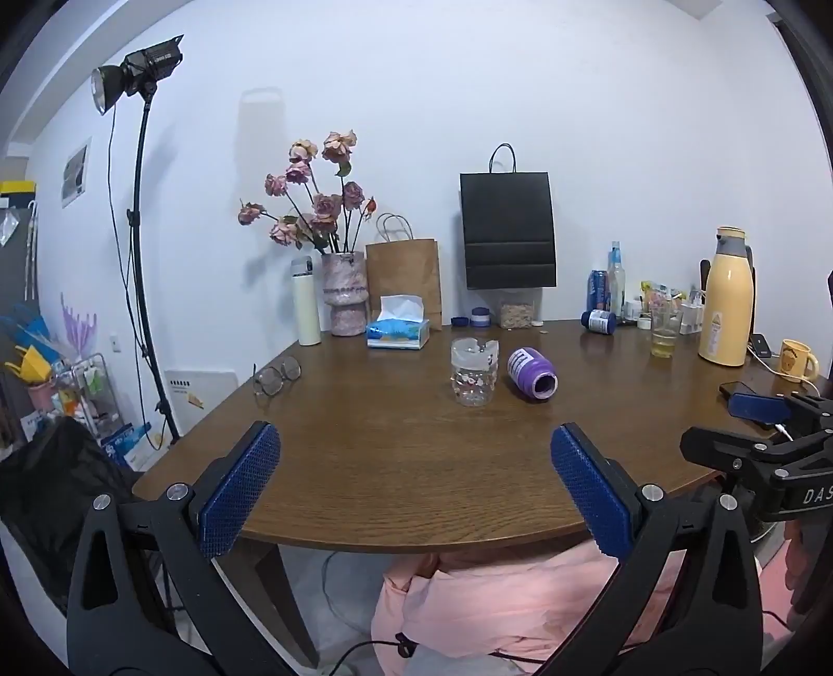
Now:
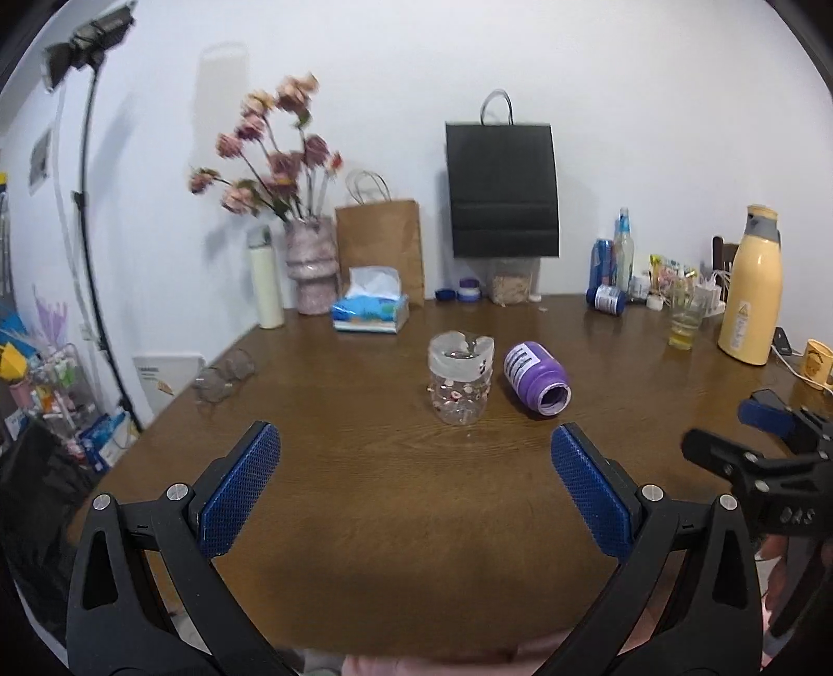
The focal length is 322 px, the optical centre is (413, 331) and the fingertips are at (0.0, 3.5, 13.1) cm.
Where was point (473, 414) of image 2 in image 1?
[483, 399]
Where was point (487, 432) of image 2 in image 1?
[494, 411]
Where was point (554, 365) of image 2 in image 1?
[545, 361]
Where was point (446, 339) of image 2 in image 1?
[463, 342]
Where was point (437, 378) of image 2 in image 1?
[455, 368]
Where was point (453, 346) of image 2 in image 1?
[468, 346]
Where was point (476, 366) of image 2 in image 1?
[485, 358]
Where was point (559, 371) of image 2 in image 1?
[549, 366]
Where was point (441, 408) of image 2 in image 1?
[459, 393]
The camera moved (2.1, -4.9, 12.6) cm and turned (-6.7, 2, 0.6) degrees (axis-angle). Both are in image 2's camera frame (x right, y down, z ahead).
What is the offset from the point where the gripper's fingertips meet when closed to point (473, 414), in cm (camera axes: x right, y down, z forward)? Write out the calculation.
Same point in image 1: (483, 399)
Lens distortion: small
Corrected for the turn = (483, 399) rotated by (6.7, -2, -0.6) degrees = (471, 359)
Shift in y = 359 − 414 = -55 px
Pixels from centre = 359 − 331 = 28 px
Depth = (focal length × move down − pixels from centre × move ahead) / shift = (322 × (-4.9) − 28 × 12.6) / (-55) = (-1577.8 − 352.8) / (-55) = -1930.6 / (-55) = 35.1 cm
Right of the camera ≈ 6.7 cm
Down from the camera ≈ 9.4 cm
From the fingertips = (right, down, depth) − fingertips = (6.7, 9.4, 35.1) − (0.0, 3.5, 13.1) = (6.7, 5.9, 22.0) cm
Is that point where the fingertips would close? no
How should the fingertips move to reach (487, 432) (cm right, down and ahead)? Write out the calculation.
Same point in image 1: (494, 411)
Lens distortion: small
Corrected for the turn = (494, 411) rotated by (6.7, -2, -0.6) degrees = (481, 371)
Shift in y = 371 − 432 = -61 px
Pixels from centre = 371 − 331 = 40 px
Depth = (focal length × move down − pixels from centre × move ahead) / shift = (322 × (-4.9) − 40 × 12.6) / (-61) = (-1577.8 − 504) / (-61) = -2081.8 / (-61) = 34.1 cm
Right of the camera ≈ 8.2 cm
Down from the camera ≈ 11.3 cm
From the fingertips = (right, down, depth) − fingertips = (8.2, 11.3, 34.1) − (0.0, 3.5, 13.1) = (8.2, 7.8, 21.0) cm
Is that point where the fingertips would close? no
